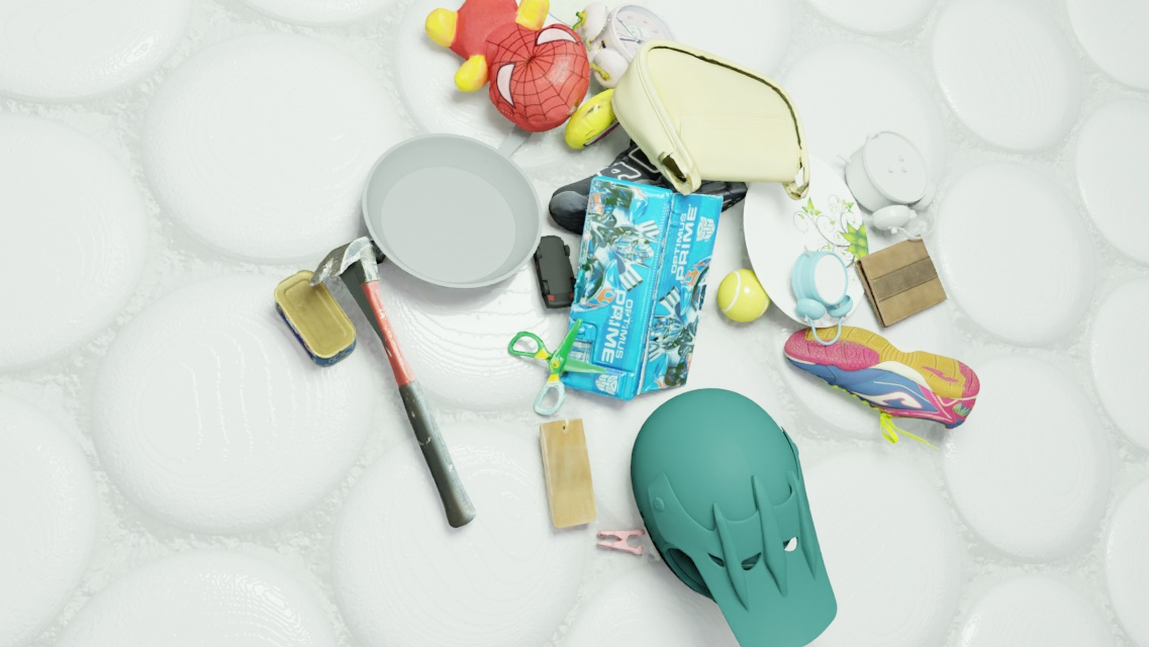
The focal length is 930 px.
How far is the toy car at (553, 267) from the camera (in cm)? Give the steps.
Edge pixels: (548, 235), (560, 308)
Physical size across the line of sight ≈ 8.8 cm
Size in pixels = √((560 − 548)² + (308 − 235)²) = 74 px
Distance from the camera = focal length × physical size ÷ size in pixels = 930 × 8.8 ÷ 74 = 110.6 cm
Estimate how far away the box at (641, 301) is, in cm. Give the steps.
Edge pixels: (659, 186), (620, 400)
Physical size across the line of sight ≈ 24.6 cm
Size in pixels = √((659 − 620)² + (400 − 186)²) = 218 px
Distance from the camera = focal length × physical size ÷ size in pixels = 930 × 24.6 ÷ 218 = 104.9 cm
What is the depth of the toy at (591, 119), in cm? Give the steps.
Edge pixels: (612, 89), (570, 147)
Physical size across the line of sight ≈ 8.7 cm
Size in pixels = √((612 − 570)² + (147 − 89)²) = 72 px
Distance from the camera = focal length × physical size ÷ size in pixels = 930 × 8.7 ÷ 72 = 112.4 cm
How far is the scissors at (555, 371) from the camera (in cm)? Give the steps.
Edge pixels: (518, 332), (554, 414)
Physical size across the line of sight ≈ 10.2 cm
Size in pixels = √((554 − 518)² + (414 − 332)²) = 90 px
Distance from the camera = focal length × physical size ÷ size in pixels = 930 × 10.2 ÷ 90 = 105.4 cm
